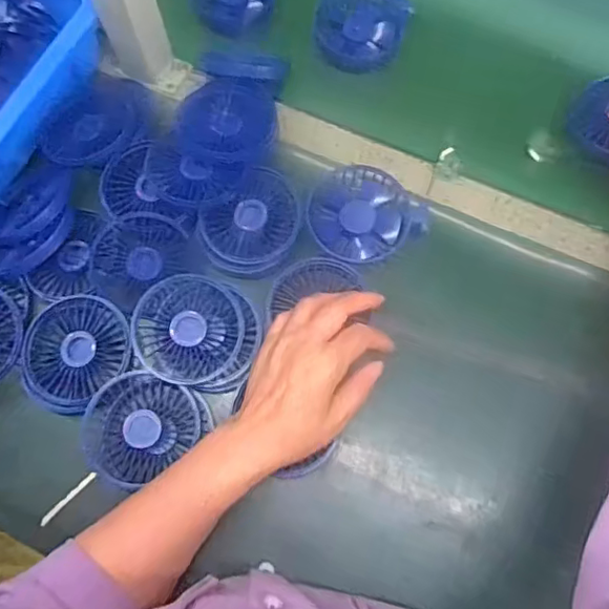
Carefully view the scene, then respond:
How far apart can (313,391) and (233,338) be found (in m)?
0.092

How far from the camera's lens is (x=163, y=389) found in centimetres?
48.8

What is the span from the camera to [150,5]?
0.484 meters

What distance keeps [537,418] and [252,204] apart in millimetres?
294

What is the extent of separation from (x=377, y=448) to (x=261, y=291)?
0.158 meters

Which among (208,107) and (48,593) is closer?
(48,593)

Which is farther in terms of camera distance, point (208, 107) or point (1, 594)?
point (208, 107)

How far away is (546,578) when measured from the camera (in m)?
0.468

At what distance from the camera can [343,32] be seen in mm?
580

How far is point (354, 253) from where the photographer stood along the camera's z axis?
0.524 metres

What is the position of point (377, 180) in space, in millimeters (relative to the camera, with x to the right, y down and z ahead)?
(65, -113, 532)

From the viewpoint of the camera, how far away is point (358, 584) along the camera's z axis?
0.481 meters

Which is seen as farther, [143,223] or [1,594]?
[143,223]

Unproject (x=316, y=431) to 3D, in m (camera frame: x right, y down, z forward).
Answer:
(0.008, 0.090, 0.443)

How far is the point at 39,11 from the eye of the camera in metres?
0.531

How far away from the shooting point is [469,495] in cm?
49.5

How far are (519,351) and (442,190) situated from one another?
15.5 centimetres

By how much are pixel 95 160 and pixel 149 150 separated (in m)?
0.048

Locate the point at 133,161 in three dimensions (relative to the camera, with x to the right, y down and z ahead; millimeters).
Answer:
(-149, -126, 510)

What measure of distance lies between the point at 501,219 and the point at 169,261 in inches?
11.63

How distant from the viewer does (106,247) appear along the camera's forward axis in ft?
1.672
